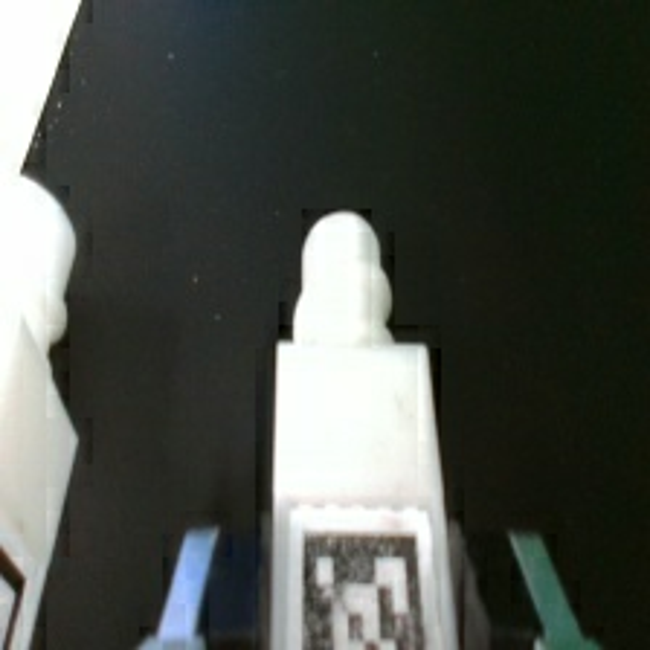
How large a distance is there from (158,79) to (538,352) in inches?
4.98

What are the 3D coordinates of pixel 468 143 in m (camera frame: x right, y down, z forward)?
(0.046, -0.033, 0.151)

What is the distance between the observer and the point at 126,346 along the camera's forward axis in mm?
116

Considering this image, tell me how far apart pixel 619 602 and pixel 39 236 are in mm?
137

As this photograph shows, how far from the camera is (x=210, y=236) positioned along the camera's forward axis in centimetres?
13.1

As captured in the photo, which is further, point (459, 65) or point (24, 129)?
point (459, 65)

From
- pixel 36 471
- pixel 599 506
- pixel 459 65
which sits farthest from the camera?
pixel 459 65

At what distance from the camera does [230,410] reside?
0.368ft

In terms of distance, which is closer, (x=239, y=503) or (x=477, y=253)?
(x=239, y=503)

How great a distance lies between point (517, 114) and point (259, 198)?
9.0 centimetres

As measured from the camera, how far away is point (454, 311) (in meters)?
0.127

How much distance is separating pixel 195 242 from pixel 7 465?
0.059 m

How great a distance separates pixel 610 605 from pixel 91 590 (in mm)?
113

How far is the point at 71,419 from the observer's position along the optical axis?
0.109 meters

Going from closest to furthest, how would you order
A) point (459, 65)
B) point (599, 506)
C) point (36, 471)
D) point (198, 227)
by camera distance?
point (36, 471) → point (599, 506) → point (198, 227) → point (459, 65)

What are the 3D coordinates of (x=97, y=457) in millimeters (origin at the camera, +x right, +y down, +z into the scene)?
(-54, 18, 106)

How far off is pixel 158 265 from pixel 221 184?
0.024 meters

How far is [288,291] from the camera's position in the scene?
0.412 feet

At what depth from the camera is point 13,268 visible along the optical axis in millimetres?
96

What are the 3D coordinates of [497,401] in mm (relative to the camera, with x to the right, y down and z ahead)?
(43, 12, 119)

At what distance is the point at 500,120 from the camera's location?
15.6 cm

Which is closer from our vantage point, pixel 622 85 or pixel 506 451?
pixel 506 451

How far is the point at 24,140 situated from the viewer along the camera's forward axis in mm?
138
